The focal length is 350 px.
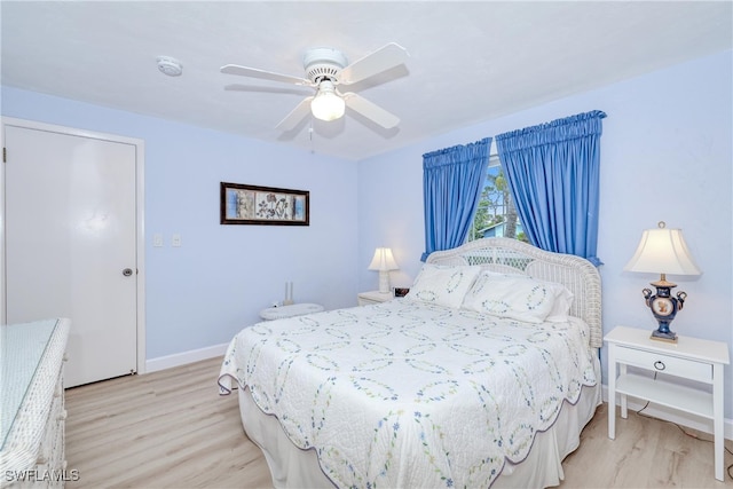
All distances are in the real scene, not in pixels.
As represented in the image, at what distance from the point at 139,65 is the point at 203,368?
256 cm

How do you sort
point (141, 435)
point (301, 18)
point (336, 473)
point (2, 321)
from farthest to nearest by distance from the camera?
1. point (2, 321)
2. point (141, 435)
3. point (301, 18)
4. point (336, 473)

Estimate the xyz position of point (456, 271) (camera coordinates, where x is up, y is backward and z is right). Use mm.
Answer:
(-241, -3021, 787)

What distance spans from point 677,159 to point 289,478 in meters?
2.99

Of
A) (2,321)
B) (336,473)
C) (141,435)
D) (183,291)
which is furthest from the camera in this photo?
(183,291)

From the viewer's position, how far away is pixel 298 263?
4.21 m

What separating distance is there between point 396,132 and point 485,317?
208cm

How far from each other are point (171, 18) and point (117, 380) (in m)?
2.89

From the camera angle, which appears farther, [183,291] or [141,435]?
[183,291]

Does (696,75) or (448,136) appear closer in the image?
(696,75)

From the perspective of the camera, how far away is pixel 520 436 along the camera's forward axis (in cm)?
151

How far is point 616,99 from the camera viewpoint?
252 cm

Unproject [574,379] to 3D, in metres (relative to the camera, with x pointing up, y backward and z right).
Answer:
(-0.79, -2.01, 1.21)

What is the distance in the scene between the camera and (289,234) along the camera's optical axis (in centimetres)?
413

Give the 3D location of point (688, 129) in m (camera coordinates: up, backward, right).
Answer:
(0.74, -2.23, 2.08)

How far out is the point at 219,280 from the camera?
11.8 ft

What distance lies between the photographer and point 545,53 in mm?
2115

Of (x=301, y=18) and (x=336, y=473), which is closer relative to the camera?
(x=336, y=473)

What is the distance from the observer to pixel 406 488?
112 centimetres

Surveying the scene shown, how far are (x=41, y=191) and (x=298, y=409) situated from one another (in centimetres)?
274

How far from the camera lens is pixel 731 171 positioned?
2080 mm

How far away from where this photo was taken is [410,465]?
3.70 ft

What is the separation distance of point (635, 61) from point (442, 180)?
5.79 feet
